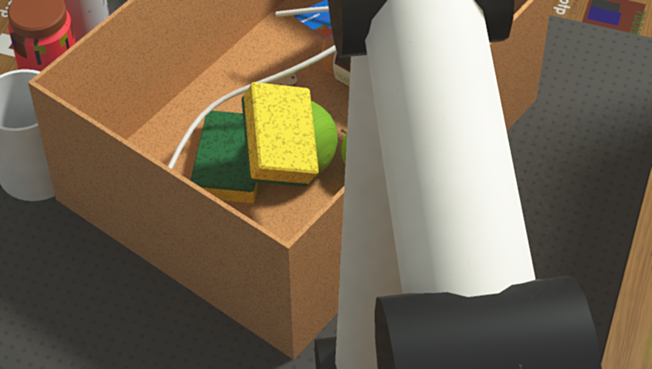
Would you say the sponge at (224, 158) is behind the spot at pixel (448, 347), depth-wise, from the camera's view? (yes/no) Yes.
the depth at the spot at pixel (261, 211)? Estimated at 1.46 m.
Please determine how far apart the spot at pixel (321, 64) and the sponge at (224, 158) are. The distance is about 0.18 m.
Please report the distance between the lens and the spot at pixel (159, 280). Approximately 1.41 m.
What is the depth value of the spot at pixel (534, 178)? Roughly 1.48 m from the viewpoint.
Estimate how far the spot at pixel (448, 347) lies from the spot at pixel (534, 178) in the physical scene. approx 0.92 m
